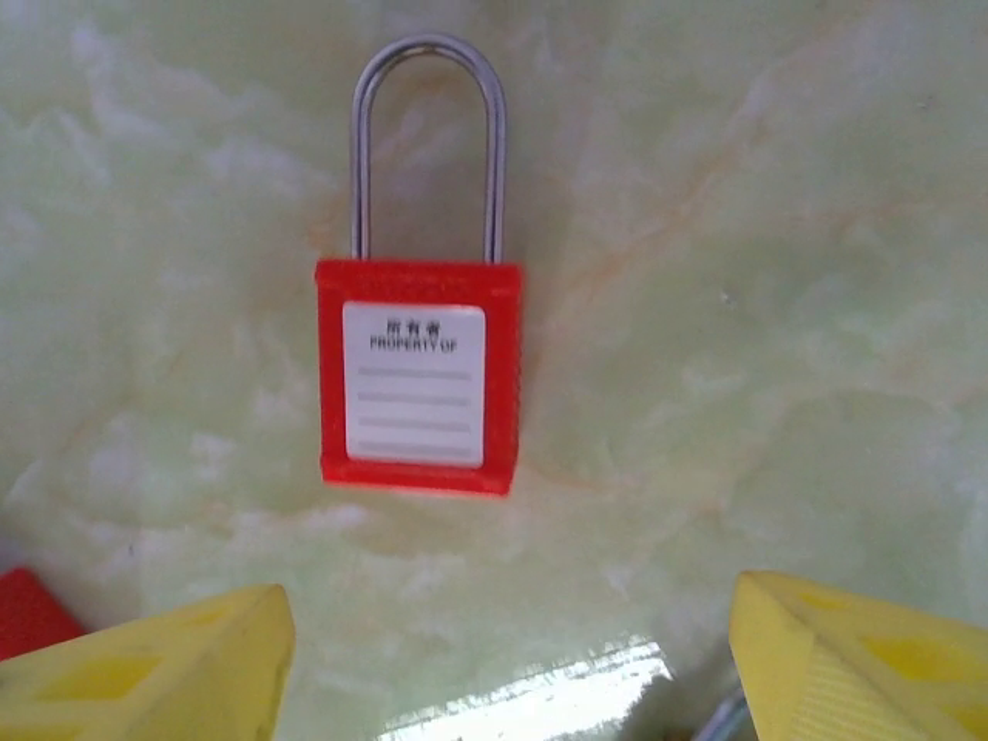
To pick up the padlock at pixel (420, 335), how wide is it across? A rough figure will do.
About 0.04 meters, judging by the image.
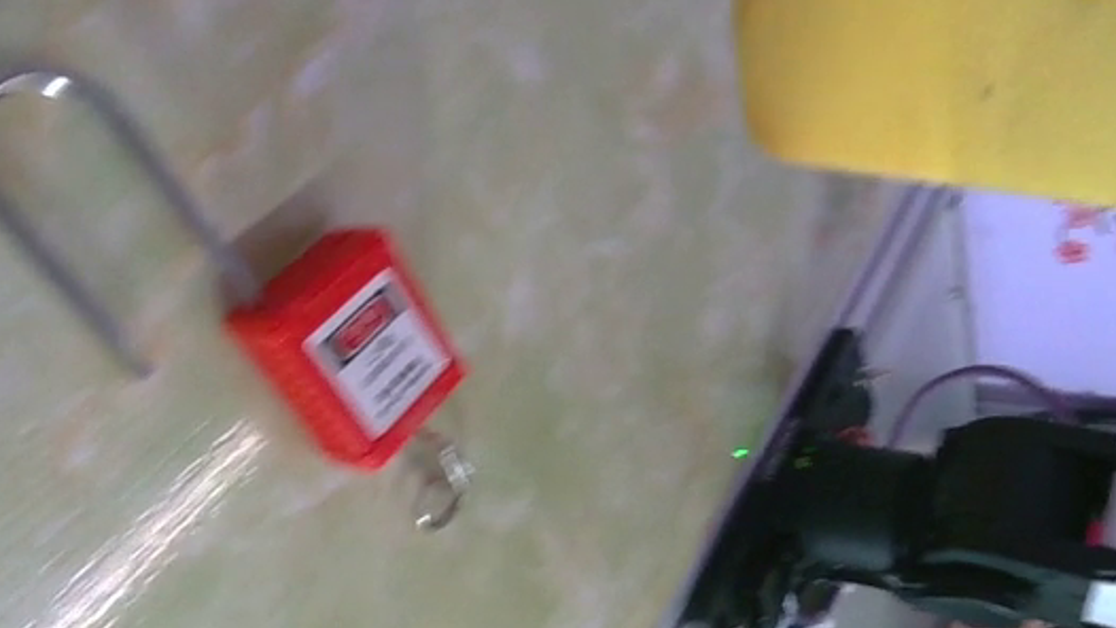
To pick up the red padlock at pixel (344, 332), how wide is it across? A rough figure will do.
About 0.04 meters, judging by the image.
